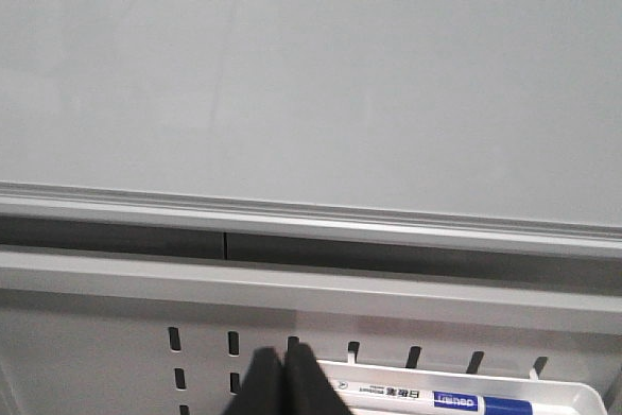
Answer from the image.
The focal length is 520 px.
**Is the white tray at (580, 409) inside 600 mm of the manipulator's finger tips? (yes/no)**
Yes.

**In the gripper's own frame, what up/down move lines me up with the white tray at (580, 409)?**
Down: 148 mm.

